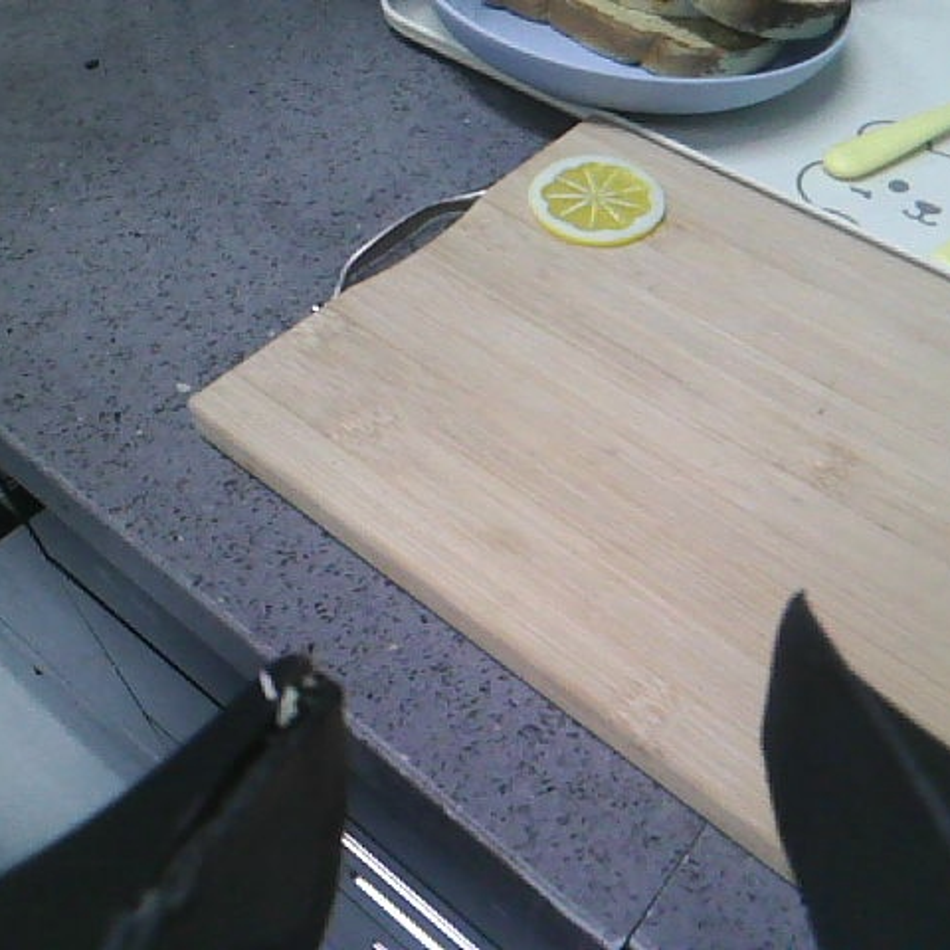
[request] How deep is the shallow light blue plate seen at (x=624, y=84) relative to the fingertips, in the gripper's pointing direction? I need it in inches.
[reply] about 14 in
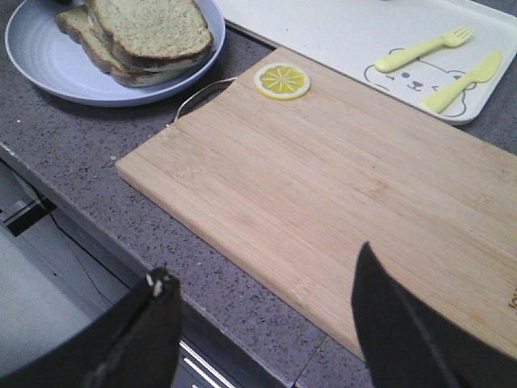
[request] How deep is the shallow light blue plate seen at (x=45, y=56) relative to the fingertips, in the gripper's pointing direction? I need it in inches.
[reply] about 14 in
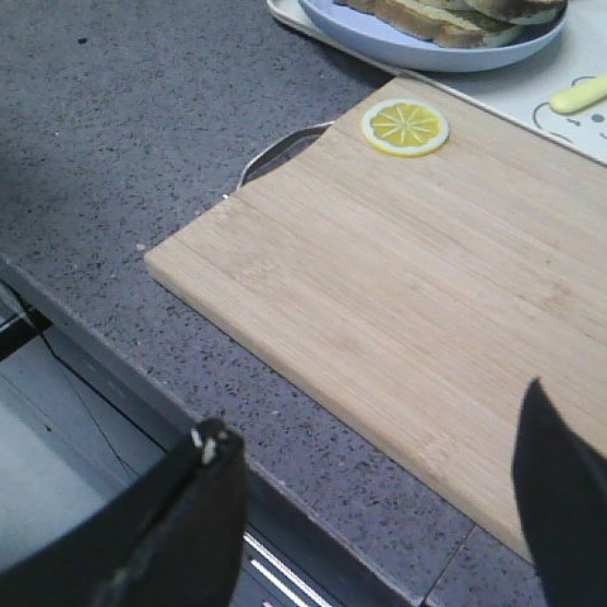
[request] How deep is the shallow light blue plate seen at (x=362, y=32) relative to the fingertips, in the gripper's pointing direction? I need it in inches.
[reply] about 15 in
